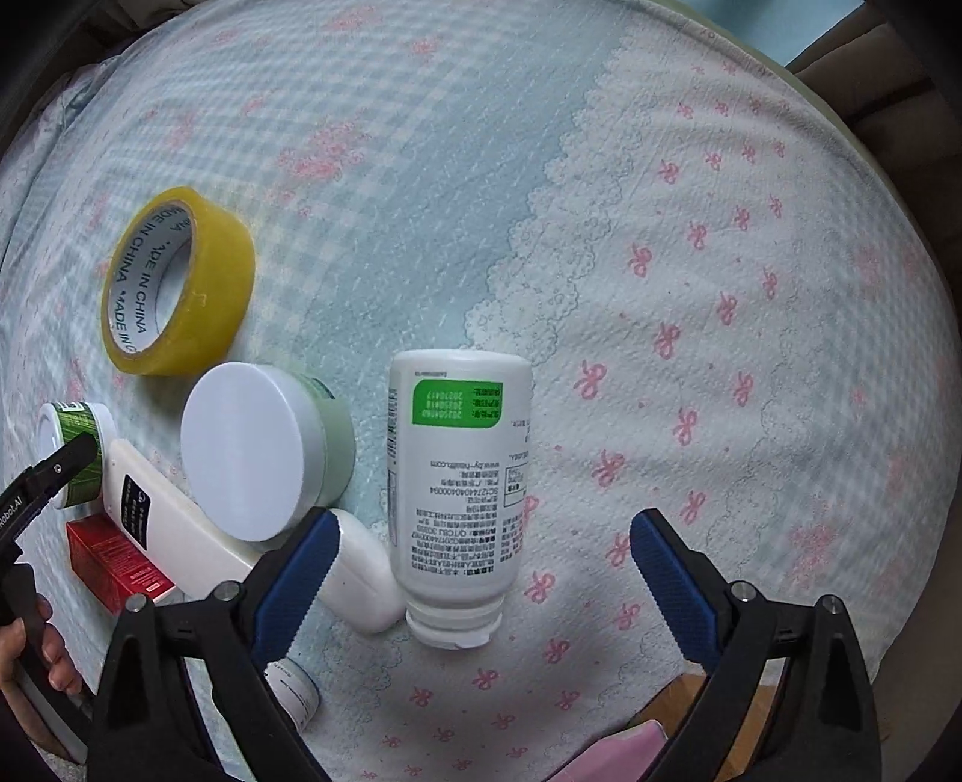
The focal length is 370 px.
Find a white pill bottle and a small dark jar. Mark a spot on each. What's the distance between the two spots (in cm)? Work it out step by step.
White pill bottle: pixel (457, 482), depth ≈ 10.7 cm
Small dark jar: pixel (295, 692), depth ≈ 13.7 cm
Gap across the image ≈ 16.4 cm
Depth gap = 13.7 − 10.7 = 3.0 cm
Distance = √(gap across the image² + depth gap²) = √(16.4² + 3.0²) = 16.7 cm
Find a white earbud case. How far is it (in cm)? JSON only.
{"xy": [361, 578], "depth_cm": 13.4}
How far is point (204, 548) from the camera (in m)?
0.136
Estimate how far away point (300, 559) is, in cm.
8.1
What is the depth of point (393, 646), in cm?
15.1
